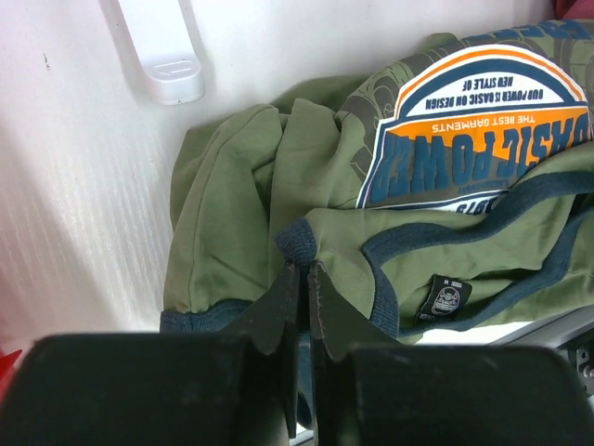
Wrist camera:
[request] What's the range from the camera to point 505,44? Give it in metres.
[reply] 0.220 metres.
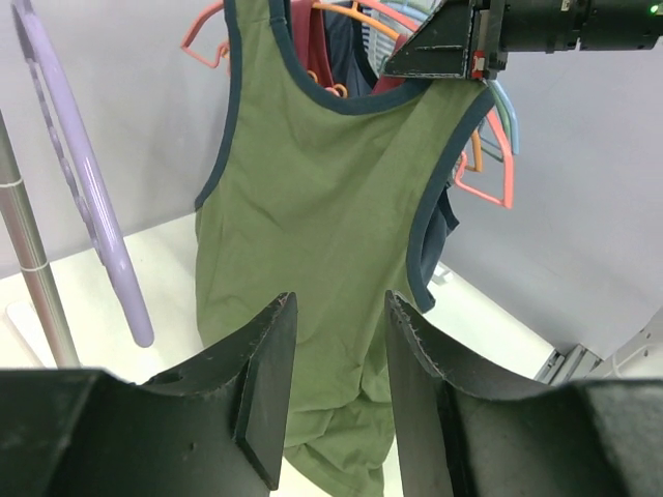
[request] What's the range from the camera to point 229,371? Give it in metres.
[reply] 0.077 metres.
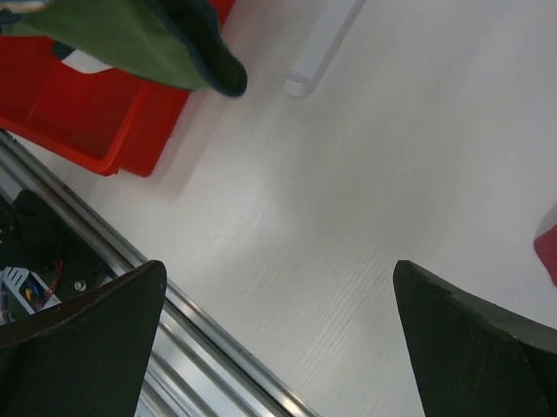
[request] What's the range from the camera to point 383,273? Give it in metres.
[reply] 0.353 metres.
